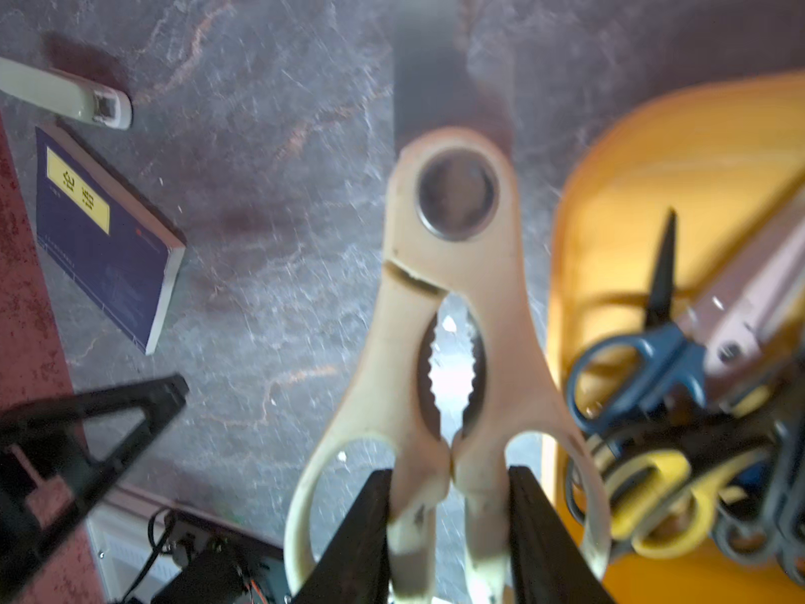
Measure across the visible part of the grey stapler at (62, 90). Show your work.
Real size: about 3.3 cm
Endpoints: (55, 114), (68, 73)
Apparent size = sqrt((68 - 55)^2 + (114 - 73)^2) = 43 px
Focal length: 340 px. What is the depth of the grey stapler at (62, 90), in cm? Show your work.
Depth = focal length * real size / apparent size = 340 * 3.3 / 43 = 26.1 cm
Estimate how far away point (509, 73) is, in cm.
19.6
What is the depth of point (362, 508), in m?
0.08
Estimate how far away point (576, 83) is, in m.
0.19
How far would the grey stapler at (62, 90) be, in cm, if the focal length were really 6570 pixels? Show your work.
Depth = focal length * real size / apparent size = 6570 * 3.3 / 43 = 504.2 cm
